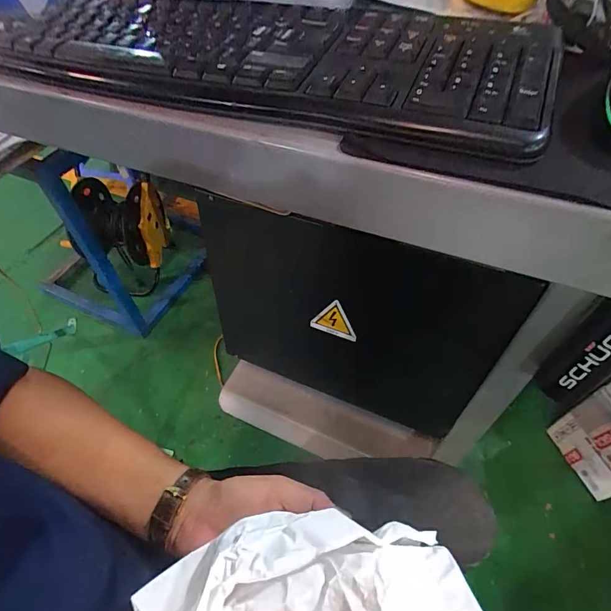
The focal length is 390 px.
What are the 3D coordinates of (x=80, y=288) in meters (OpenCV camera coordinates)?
(-0.997, -0.071, 1.706)

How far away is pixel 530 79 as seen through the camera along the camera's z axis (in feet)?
0.791

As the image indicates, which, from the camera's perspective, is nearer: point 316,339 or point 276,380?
point 316,339

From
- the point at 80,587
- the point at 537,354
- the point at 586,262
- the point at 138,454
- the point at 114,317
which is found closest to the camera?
the point at 586,262

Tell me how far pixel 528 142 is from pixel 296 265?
1.794 ft

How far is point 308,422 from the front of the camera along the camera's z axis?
3.643ft

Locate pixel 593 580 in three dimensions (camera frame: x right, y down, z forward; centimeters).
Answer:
(75.3, 72.5, 105.0)

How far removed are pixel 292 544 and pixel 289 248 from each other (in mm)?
538

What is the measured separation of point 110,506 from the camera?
0.324 metres

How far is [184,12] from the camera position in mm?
363

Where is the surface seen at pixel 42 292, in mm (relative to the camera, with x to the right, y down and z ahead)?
(-1116, -53, 1628)

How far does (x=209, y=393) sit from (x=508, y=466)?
0.965 meters

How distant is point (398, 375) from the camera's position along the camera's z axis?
33.28 inches

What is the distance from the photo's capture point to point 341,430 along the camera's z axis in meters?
1.091

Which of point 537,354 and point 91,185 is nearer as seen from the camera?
point 537,354

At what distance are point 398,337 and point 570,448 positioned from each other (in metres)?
0.761

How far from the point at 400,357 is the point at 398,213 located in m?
0.581

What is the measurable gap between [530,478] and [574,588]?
275mm

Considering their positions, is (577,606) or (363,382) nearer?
(363,382)

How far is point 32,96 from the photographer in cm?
33.4

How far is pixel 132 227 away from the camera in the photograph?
1634 mm

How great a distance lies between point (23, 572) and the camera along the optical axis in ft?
0.776

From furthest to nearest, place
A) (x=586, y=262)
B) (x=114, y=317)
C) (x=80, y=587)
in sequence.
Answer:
1. (x=114, y=317)
2. (x=80, y=587)
3. (x=586, y=262)
